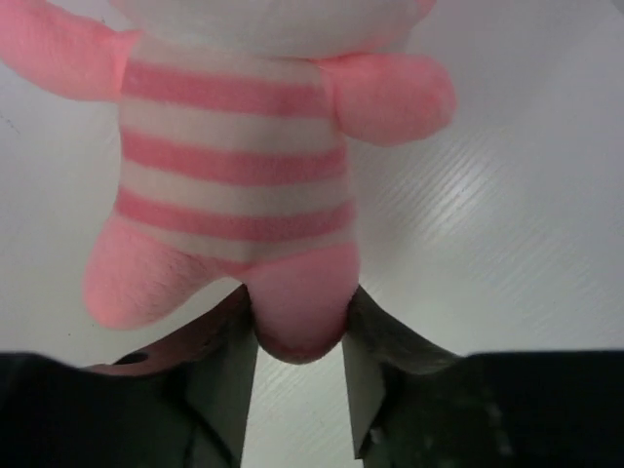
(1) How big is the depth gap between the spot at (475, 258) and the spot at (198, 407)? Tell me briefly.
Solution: by 4.5 inches
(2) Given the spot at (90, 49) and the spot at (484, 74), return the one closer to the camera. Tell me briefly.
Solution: The spot at (90, 49), it seems.
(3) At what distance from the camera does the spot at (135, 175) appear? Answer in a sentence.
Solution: It's 4.4 inches away.
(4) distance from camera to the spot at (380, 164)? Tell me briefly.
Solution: Estimated at 6.8 inches.
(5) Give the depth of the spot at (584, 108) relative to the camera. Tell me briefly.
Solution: 6.4 inches from the camera.
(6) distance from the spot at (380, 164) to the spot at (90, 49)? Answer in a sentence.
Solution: My estimate is 4.6 inches.
